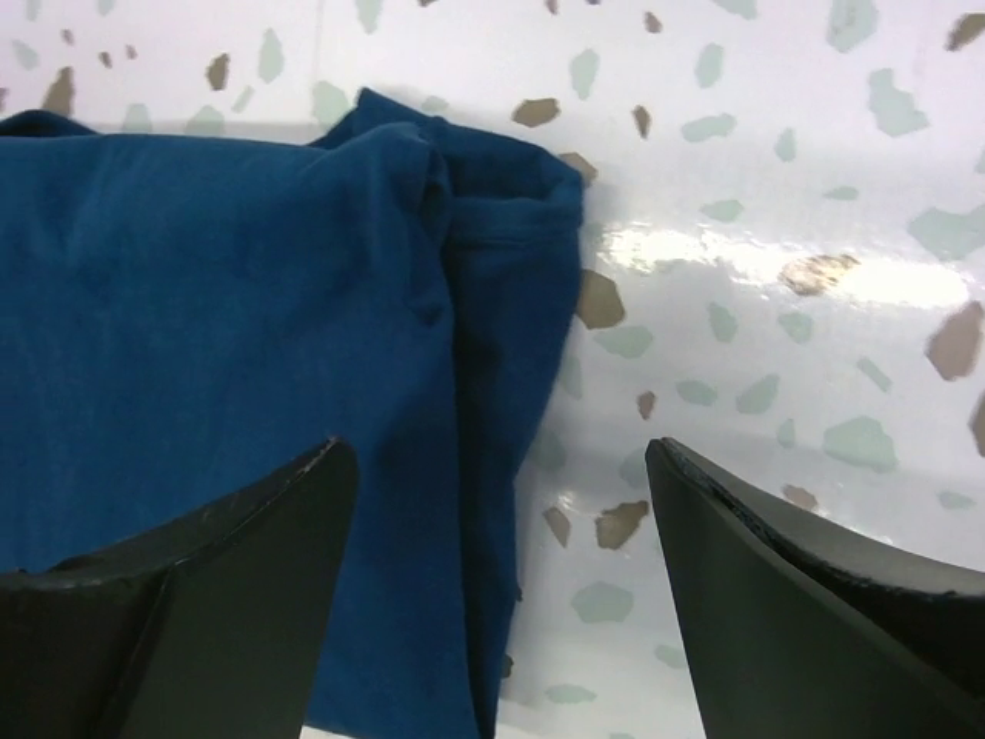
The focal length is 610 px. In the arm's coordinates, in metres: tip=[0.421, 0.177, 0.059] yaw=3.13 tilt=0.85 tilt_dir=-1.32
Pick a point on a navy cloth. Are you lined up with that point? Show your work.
Navy cloth: at (220, 304)
Where the gripper would land, going straight down: (529, 433)
Offset right in the picture: about -0.085 m
Offset up in the picture: about 0.038 m
Picture right, in the arm's axes = (cos(yaw), sin(yaw)) = (cos(3.13), sin(3.13)) = (-1.000, 0.012)
Picture up, in the arm's axes = (-sin(yaw), cos(yaw)) = (-0.012, -1.000)
Move = offset right * picture right + offset up * picture up = -0.085 * (-1.000, 0.012) + 0.038 * (-0.012, -1.000) = (0.085, -0.039) m
Target = tip + move = (0.421, 0.177) + (0.085, -0.039) = (0.506, 0.138) m
Length of the move = sqrt(0.085^2 + (-0.039)^2) = 0.094 m
Lined up (within 0.02 m)? 0.094 >= 0.02, so no
